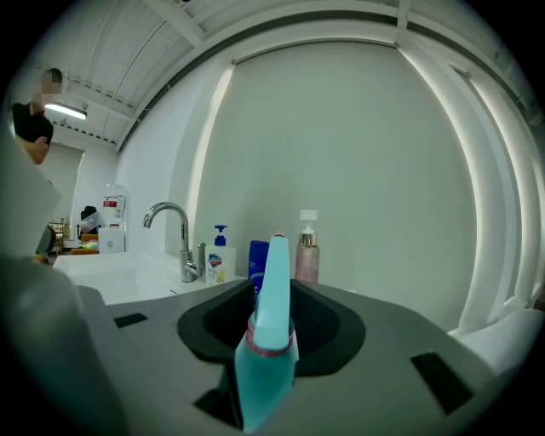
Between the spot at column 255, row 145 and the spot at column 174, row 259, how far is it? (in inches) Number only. 26.6
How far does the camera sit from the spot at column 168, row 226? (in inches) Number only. 20.9
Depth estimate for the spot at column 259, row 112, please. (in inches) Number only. 23.5
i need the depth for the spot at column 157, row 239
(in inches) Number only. 21.5
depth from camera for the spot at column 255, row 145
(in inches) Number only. 22.8
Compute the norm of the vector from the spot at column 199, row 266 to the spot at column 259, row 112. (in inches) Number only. 31.1
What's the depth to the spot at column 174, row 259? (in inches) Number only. 19.8
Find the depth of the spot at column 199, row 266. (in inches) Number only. 13.9
